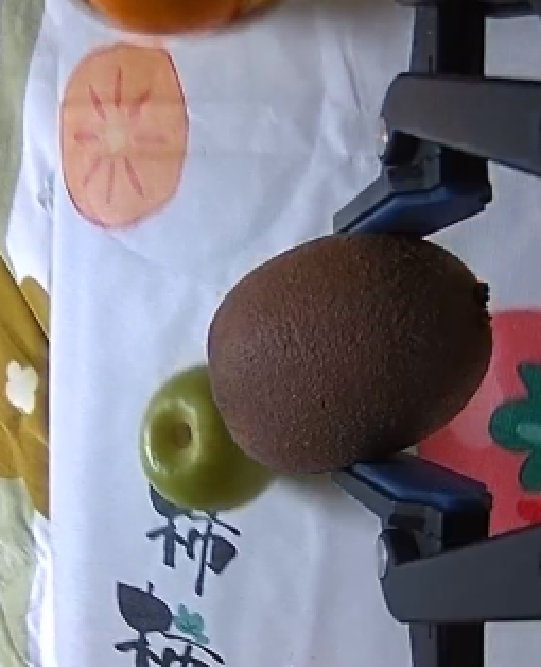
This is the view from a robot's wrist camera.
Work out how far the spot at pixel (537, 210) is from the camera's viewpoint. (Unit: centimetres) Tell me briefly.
Roughly 20.5 cm.
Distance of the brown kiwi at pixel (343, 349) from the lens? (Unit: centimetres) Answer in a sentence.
It's roughly 12.0 cm from the lens.
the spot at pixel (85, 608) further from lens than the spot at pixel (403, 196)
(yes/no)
yes
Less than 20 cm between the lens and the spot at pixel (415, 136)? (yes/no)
yes
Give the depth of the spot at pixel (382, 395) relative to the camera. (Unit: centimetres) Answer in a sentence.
The spot at pixel (382, 395) sits about 12.0 cm away.
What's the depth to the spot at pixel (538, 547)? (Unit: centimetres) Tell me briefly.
Approximately 6.5 cm.
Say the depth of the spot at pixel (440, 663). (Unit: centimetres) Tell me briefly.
Somewhere near 8.7 cm.
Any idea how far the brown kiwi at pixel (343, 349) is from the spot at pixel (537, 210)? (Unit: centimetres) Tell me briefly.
approx 11.5 cm
